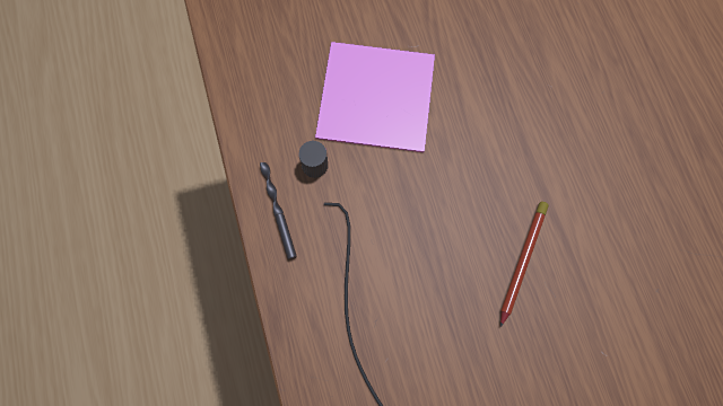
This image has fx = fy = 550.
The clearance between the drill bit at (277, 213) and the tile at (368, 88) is 4.9 centimeters.
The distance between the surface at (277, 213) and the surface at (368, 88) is 14.5 centimeters.
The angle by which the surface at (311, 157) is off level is 0°.
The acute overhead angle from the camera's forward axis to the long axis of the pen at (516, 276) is 21°.
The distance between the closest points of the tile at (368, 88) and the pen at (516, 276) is 11.1 centimeters.
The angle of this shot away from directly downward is 16°.
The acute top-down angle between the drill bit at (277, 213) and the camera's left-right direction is 72°.
